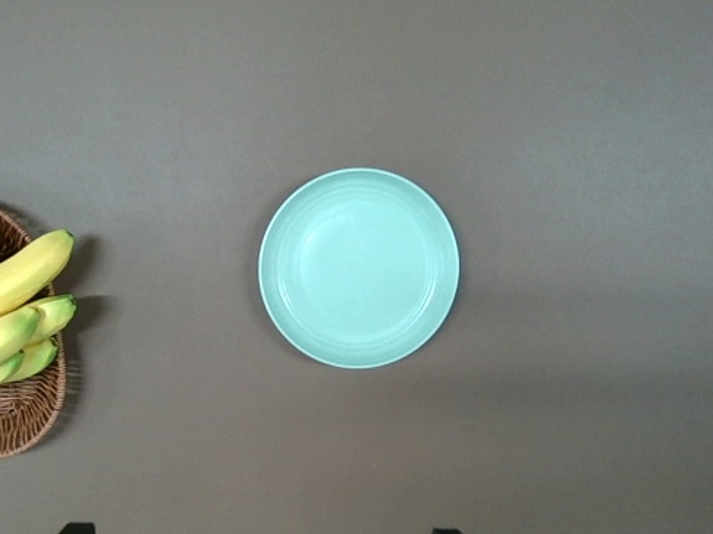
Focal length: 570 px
The true width of the plate at x=358, y=254 is 199 mm.
